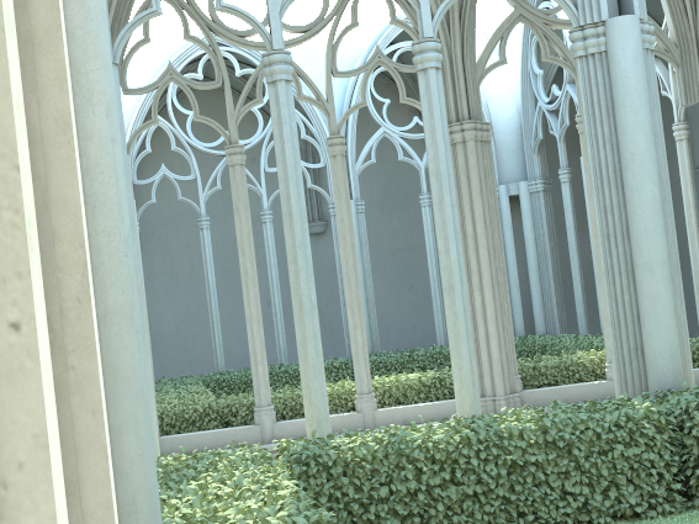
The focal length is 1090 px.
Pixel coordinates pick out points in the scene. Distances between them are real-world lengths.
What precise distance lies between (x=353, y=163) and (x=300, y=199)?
13.5 m

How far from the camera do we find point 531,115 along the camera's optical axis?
22411mm

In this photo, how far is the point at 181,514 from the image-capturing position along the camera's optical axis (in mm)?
5755

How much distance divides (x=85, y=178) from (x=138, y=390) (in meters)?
0.83

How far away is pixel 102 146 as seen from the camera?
414cm

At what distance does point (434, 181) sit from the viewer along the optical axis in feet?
30.3

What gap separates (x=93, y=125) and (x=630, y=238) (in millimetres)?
6212

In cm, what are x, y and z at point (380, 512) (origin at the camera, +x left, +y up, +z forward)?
(-22, -181, 787)

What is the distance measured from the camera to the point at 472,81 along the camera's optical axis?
14149mm

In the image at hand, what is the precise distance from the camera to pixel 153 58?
23.8 metres

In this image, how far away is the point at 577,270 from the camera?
68.5 feet

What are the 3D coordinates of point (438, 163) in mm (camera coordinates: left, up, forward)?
(-740, 825, 9215)

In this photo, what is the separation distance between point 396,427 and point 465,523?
93 cm

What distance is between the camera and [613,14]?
9665 millimetres

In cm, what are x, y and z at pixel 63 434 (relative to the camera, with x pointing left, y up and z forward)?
(21, -13, 81)

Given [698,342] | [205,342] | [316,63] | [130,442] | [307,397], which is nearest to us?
[130,442]

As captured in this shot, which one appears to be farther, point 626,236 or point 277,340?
point 277,340

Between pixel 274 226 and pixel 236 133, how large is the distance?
12.8 metres

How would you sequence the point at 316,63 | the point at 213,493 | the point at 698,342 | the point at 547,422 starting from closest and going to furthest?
the point at 213,493 → the point at 547,422 → the point at 698,342 → the point at 316,63

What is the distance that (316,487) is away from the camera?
7784mm

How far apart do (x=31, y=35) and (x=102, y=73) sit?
347cm

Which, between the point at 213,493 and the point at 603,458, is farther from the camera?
the point at 603,458

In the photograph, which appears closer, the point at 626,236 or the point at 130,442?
the point at 130,442
